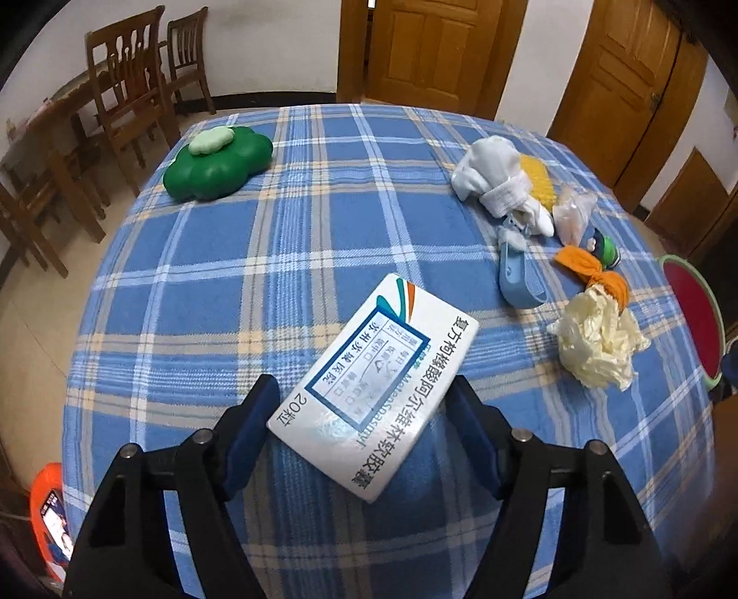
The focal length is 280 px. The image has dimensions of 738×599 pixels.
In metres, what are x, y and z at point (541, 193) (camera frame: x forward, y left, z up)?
(0.199, -0.153, 0.097)

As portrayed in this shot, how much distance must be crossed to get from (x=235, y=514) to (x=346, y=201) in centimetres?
19.4

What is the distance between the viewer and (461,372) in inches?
5.11

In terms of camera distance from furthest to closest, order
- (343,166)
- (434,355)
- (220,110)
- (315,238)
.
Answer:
(220,110)
(343,166)
(315,238)
(434,355)

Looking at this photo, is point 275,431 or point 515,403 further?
point 515,403

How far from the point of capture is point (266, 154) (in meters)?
0.194

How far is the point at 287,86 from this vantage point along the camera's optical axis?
4.605ft

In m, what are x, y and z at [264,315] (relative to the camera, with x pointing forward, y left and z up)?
(0.139, 0.052, -0.005)

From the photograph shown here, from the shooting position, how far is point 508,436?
7.3 centimetres

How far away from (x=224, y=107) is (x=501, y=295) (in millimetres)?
2315

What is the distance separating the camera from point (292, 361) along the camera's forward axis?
0.128 m

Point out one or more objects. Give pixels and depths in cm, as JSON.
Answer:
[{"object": "blue plaid cloth", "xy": [258, 277], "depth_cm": 15.1}, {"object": "box", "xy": [373, 392], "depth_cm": 10.3}]

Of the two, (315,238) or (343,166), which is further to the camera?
(343,166)

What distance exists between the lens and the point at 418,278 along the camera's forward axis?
157mm

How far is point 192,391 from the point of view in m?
0.115

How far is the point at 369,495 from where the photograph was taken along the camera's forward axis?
0.083 m

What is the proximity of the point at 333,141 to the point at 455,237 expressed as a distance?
0.506 ft

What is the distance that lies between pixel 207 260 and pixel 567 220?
0.834ft
